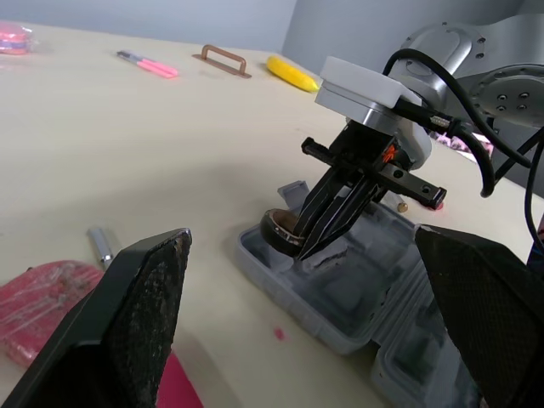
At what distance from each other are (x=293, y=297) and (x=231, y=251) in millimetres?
65

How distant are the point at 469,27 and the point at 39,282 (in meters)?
0.326

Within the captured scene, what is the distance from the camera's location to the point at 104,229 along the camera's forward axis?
0.795 feet

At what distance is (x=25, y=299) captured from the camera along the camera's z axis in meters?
0.173

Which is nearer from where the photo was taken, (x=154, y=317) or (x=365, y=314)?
(x=154, y=317)

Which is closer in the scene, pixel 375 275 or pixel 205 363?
pixel 205 363

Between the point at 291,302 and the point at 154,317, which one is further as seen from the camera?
the point at 291,302

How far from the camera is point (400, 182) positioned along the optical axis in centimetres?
20.5

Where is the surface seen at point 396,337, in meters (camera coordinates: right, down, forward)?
(0.081, 0.089, 0.224)

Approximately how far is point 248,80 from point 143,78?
0.770ft

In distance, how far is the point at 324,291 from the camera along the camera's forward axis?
24.5cm

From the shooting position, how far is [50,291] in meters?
0.180

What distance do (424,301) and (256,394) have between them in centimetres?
15.7

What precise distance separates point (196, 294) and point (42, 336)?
85mm

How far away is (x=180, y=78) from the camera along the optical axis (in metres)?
0.567

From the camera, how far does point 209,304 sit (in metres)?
0.215

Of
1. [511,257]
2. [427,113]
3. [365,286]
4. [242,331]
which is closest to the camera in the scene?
[511,257]

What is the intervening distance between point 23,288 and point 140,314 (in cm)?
15.9

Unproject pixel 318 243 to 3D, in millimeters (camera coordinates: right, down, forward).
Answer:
(28, 25, 220)

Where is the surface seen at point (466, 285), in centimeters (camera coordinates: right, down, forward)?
(4.4, 1.9, 7.7)

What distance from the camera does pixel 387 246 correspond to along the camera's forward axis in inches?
12.50

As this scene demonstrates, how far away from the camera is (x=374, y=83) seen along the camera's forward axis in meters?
0.166

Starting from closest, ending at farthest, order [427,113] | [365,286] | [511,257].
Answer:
[511,257] → [427,113] → [365,286]
